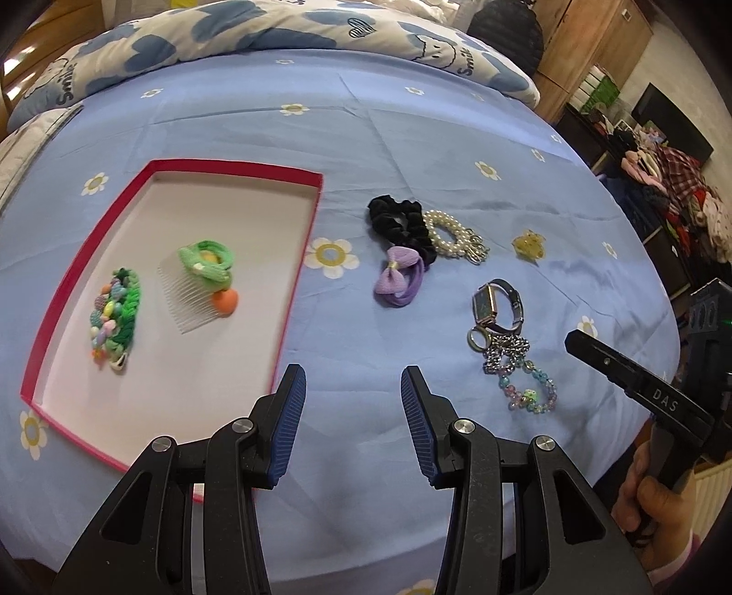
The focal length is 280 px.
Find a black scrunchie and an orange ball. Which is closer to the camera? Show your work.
Black scrunchie: at (384, 211), depth ≈ 26.7 cm
Orange ball: at (224, 300), depth ≈ 19.1 cm
Comparison: 19.1 < 26.7
Answer: orange ball
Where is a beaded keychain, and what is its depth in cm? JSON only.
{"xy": [113, 319], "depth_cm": 15.3}
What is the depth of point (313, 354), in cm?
19.7
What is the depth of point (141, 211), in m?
0.229
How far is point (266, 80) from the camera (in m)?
0.420
